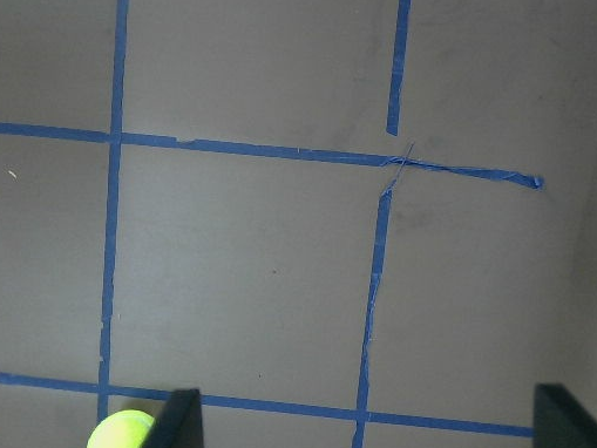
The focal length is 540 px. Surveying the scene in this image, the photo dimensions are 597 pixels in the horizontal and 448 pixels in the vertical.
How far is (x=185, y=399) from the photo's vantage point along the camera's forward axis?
0.143 m

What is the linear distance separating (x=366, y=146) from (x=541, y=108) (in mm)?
154

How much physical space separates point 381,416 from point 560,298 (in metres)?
0.195

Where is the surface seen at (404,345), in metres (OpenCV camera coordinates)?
(0.097, 0.111, 0.498)

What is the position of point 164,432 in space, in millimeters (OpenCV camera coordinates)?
(-30, 47, 125)

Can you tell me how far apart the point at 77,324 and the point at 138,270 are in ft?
0.260

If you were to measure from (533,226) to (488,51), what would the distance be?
15.8 cm

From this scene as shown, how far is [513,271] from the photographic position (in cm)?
48.0

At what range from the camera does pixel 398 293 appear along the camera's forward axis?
0.492 m

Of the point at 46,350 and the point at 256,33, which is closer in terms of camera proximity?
the point at 256,33

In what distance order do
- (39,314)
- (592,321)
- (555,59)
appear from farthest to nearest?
(39,314) → (592,321) → (555,59)

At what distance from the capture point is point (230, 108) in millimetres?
478

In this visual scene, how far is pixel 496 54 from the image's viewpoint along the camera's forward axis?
45.3 cm

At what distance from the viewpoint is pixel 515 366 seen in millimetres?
493

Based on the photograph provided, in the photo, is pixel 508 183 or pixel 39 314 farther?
pixel 39 314

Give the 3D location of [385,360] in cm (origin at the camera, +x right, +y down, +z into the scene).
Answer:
(8.0, 12.5, 50.2)

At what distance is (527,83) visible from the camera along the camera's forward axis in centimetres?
45.5

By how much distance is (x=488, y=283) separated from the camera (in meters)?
0.484

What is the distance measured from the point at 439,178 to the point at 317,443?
0.893 feet

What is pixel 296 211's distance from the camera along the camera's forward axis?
48.7 centimetres

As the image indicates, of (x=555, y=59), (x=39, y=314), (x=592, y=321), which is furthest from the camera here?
(x=39, y=314)

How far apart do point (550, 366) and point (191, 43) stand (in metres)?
0.432
